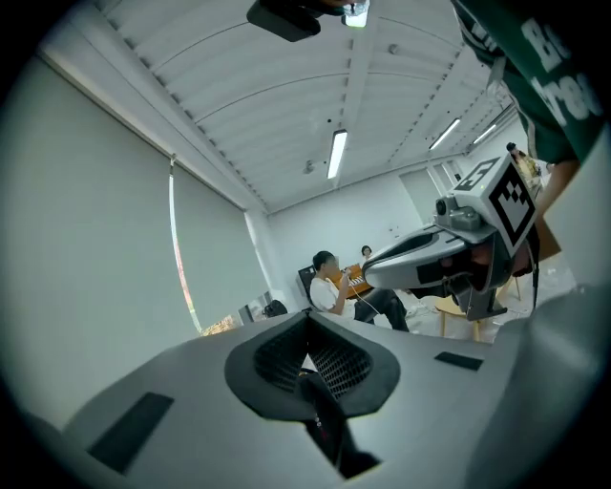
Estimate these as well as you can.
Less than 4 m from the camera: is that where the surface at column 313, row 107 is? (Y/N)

Y

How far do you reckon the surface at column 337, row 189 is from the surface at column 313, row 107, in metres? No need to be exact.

3.0 m

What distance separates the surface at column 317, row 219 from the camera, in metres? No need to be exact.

4.4 m

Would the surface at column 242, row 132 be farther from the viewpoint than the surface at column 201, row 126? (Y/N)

Y

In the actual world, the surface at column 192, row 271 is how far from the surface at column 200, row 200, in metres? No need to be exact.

1.0 m

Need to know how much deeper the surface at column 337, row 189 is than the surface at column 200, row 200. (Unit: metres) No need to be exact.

2.9 m

